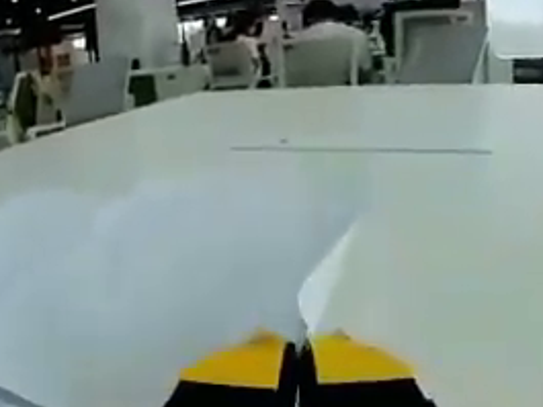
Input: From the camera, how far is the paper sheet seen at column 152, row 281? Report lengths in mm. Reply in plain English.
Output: Close to 227 millimeters.
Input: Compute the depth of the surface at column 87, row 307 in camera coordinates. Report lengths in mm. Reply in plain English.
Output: Depth: 201 millimeters.
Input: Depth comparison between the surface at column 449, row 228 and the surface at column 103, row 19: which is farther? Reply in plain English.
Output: Farther: the surface at column 103, row 19
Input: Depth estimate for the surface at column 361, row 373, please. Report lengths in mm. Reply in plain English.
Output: The camera is 93 millimeters from the surface at column 361, row 373.
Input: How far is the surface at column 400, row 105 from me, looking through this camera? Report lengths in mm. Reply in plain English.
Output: The camera is 682 millimeters from the surface at column 400, row 105.
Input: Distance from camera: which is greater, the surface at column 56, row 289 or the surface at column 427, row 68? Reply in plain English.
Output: The surface at column 427, row 68 is deeper.
